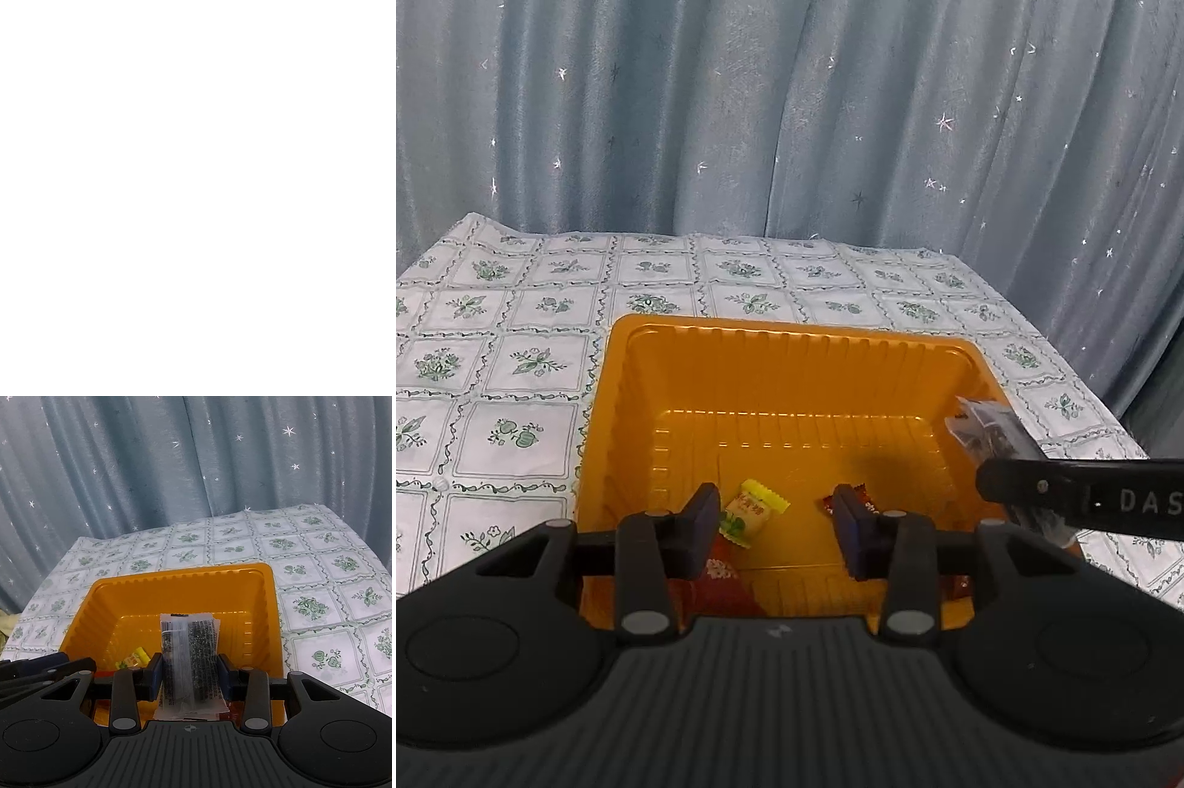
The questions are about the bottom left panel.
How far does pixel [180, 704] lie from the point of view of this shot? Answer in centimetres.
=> 12.3 centimetres.
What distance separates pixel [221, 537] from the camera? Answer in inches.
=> 19.5 inches.
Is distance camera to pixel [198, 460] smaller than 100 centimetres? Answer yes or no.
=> Yes.
